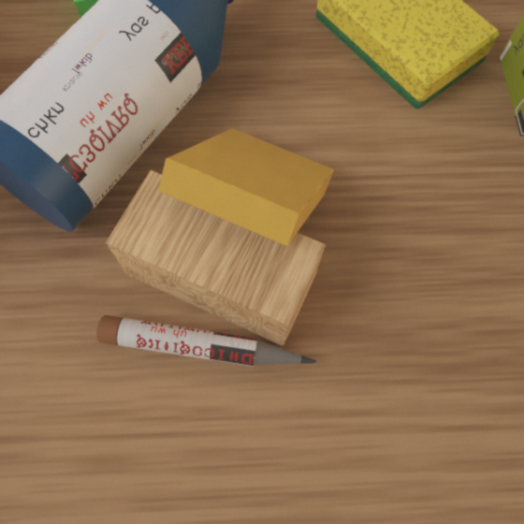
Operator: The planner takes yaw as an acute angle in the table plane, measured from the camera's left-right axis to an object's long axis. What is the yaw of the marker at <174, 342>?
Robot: 9 deg
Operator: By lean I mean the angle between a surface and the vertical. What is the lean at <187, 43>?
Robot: 35 deg
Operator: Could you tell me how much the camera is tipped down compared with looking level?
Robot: 69 deg
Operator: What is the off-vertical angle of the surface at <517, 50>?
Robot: 0 deg
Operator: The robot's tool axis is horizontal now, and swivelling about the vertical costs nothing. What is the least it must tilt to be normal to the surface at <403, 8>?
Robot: 90 deg
